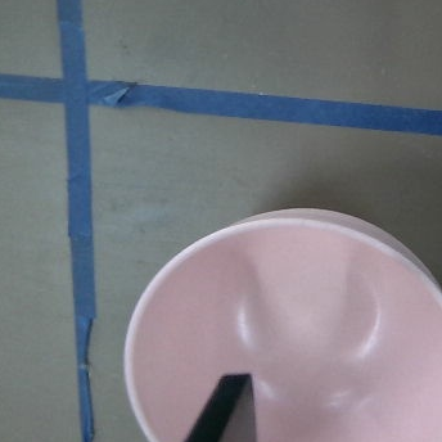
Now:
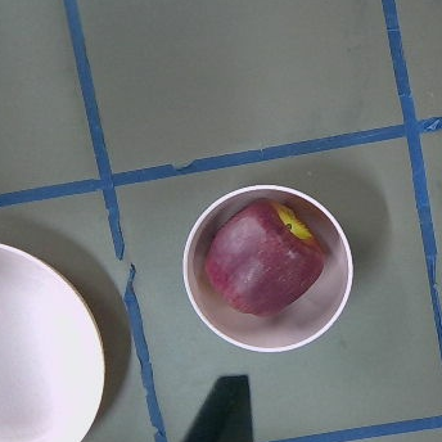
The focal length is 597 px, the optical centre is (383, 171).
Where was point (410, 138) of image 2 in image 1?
[71, 108]
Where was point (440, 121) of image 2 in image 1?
[130, 91]
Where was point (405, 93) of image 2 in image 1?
[71, 20]
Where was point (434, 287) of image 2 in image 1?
[84, 369]
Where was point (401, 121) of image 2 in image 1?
[58, 73]
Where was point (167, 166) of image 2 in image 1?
out of view
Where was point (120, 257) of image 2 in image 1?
out of view
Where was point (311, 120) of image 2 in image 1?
out of view
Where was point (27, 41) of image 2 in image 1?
out of view
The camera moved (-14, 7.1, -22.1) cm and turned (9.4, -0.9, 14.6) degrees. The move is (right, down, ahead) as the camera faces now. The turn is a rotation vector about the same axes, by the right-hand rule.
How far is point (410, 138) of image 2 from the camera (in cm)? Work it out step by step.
In image 1: (71, 108)
Lens distortion: small
With the camera's turn undone = (71, 108) rotated by (-9.4, 0.9, -14.6) degrees = (87, 285)
Disparity in x = 87 − 410 = -323 px
Pixels from centre = 87 − 383 = -296 px
Depth = (focal length × move right − pixels from centre × move ahead) ÷ disparity = (597 × (-14) − (-296) × (-22.1)) ÷ (-323) = (-8358 − 6541.6) ÷ (-323) = -14899.6 ÷ (-323) = 46.1 cm
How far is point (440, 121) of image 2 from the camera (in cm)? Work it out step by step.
In image 1: (130, 91)
Lens distortion: small
With the camera's turn undone = (130, 91) rotated by (-9.4, 0.9, -14.6) degrees = (141, 253)
Disparity in x = 141 − 440 = -299 px
Pixels from centre = 141 − 383 = -242 px
Depth = (focal length × move right − pixels from centre × move ahead) ÷ disparity = (597 × (-14) − (-242) × (-22.1)) ÷ (-299) = (-8358 − 5348.2) ÷ (-299) = -13706.2 ÷ (-299) = 45.8 cm
